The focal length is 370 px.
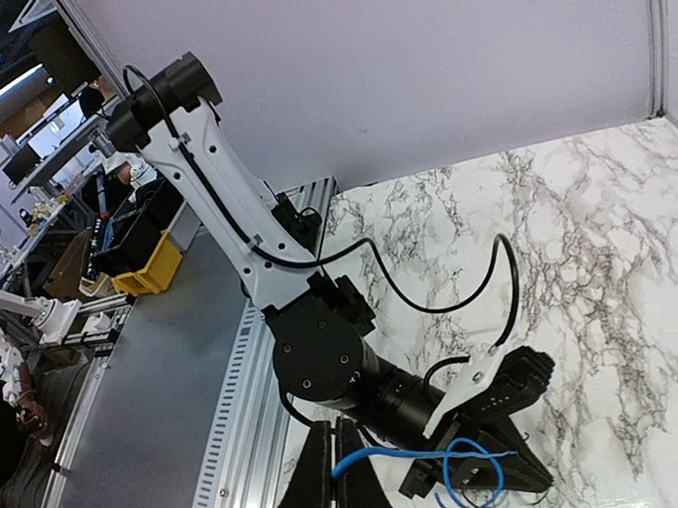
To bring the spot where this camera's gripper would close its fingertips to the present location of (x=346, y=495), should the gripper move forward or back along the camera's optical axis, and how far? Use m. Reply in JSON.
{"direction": "back", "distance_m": 0.030}

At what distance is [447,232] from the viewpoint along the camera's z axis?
52.4 cm

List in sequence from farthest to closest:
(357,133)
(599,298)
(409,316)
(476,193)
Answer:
(357,133)
(476,193)
(409,316)
(599,298)

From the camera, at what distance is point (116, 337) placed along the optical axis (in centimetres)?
72.2

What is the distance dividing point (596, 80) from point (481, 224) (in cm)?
40.5

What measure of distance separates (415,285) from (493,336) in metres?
0.133

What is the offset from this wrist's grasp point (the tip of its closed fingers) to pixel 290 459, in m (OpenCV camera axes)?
(-0.048, 0.194, 0.287)

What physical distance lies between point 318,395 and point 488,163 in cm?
53.5

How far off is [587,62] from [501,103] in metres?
0.197

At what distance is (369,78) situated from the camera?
23.92 inches

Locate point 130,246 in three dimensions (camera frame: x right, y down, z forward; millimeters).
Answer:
(-419, -11, 691)

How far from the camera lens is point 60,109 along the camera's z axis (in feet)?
9.631

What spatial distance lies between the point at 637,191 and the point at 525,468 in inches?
17.55

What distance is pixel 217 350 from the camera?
56.3 centimetres

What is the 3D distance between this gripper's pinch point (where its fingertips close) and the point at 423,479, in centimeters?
16.8

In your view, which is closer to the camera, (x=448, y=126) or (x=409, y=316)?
(x=409, y=316)

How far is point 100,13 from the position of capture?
1.706 ft

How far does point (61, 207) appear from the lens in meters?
2.413

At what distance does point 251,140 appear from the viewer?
73.2 centimetres

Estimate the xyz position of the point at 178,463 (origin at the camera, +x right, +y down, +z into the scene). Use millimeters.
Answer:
(-220, 307, 437)

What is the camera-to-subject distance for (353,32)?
1.798ft

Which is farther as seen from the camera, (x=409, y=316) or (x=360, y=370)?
(x=409, y=316)

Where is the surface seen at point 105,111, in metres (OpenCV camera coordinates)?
(-0.553, -0.343, 0.737)

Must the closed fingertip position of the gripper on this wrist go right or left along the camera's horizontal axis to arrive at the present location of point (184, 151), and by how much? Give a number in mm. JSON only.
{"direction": "left", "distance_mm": 109}

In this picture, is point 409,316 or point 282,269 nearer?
point 282,269

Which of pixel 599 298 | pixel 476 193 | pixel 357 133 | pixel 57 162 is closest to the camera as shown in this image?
pixel 599 298

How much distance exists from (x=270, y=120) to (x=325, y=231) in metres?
0.257
